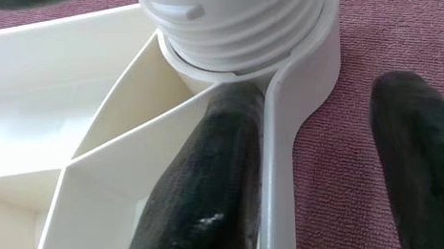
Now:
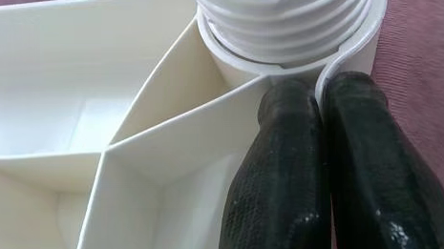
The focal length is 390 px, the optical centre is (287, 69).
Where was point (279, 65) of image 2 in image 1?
moved
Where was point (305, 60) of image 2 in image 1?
moved
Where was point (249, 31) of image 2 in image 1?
moved
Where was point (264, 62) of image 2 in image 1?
moved
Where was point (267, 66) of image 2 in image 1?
moved
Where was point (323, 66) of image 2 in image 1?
moved
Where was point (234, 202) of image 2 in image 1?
on the gripper
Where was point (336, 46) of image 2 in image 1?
moved
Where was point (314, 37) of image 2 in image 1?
moved
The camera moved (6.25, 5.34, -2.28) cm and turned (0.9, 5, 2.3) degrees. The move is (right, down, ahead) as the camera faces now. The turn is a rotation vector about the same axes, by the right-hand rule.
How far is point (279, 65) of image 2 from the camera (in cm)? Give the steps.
Same point in image 1: it moved, so can't triangulate
Estimated depth ≈ 10.2 cm
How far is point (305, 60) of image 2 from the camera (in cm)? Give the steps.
Same point in image 1: it moved, so can't triangulate
Estimated depth ≈ 9.9 cm
